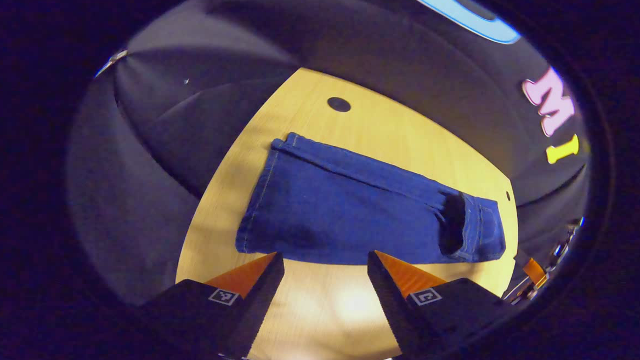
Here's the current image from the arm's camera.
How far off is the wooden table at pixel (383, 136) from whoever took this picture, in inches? From the lens, the wooden table at pixel (383, 136) is about 12.9 inches away.
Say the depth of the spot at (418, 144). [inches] The spot at (418, 144) has a depth from the camera of 13.8 inches.
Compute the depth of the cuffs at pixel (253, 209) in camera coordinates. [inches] Along the camera's viewing axis, the cuffs at pixel (253, 209) is 8.3 inches out.
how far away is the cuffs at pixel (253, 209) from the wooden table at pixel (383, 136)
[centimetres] The vector from the wooden table at pixel (383, 136) to the cuffs at pixel (253, 209) has a length of 28.3 centimetres.
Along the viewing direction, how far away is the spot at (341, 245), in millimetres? The spot at (341, 245) appears at a camera distance of 217 millimetres.
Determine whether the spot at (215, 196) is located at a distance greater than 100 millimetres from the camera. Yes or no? Yes.
